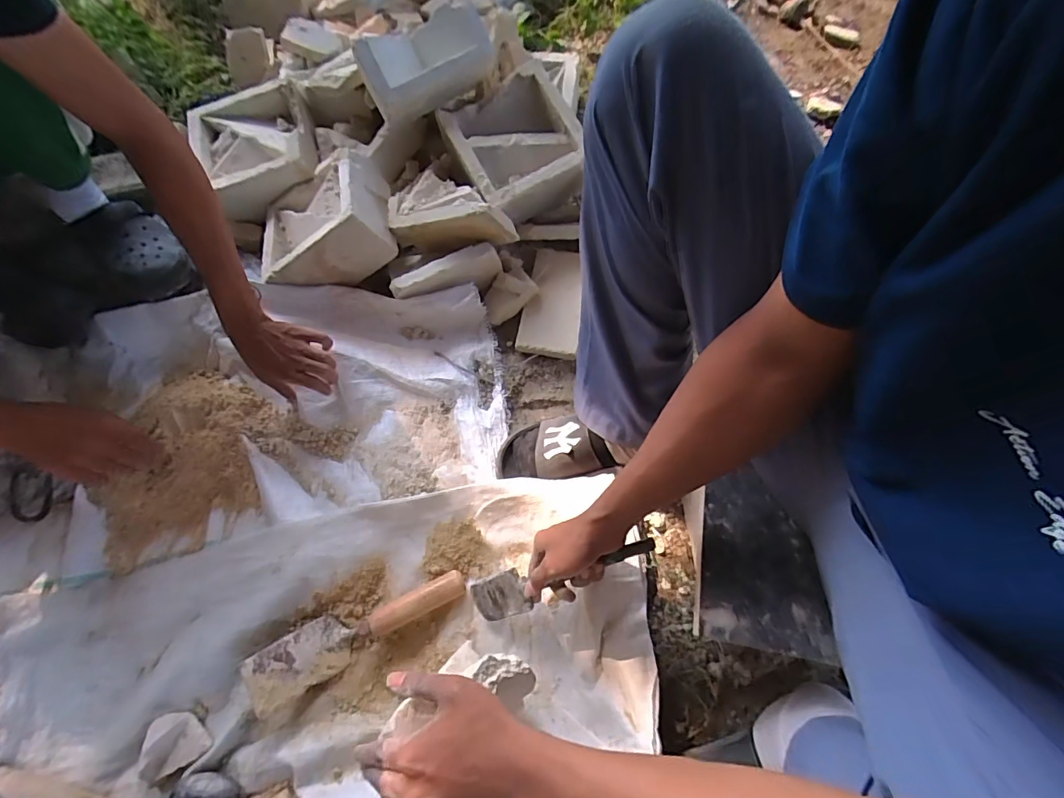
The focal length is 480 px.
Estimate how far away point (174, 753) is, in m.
0.54
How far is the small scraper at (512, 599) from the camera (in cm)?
56.2
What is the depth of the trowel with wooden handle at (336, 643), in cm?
59.7
